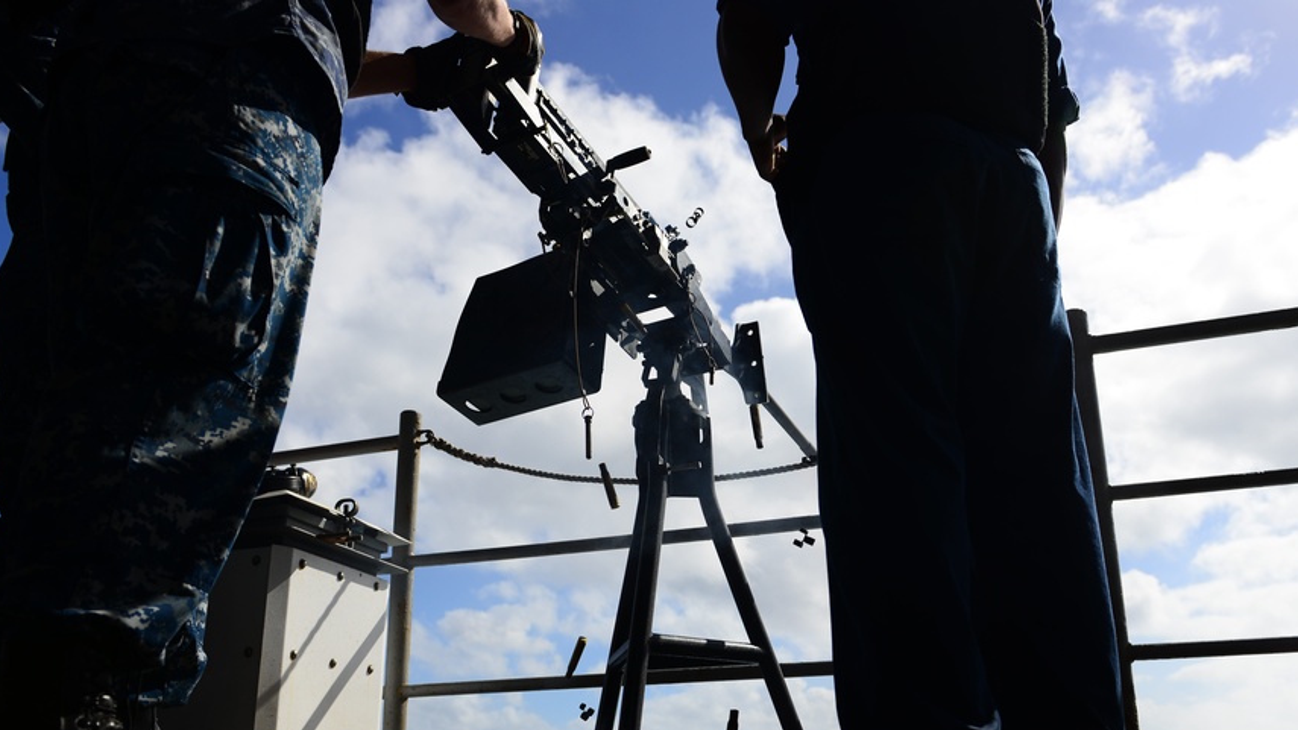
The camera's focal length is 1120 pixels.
deeper of the gun tripod and the spot at pixel (897, 56) = gun tripod
the camouflage trousers at (140, 363) depth value (feet) = 4
distance from camera to the dark navy trousers at (954, 480) (feet) = 4
lens-to-spot at pixel (213, 524) distance (feet) = 4
the spot at pixel (1055, 451) or the spot at pixel (122, 536) farther away = spot at pixel (1055, 451)
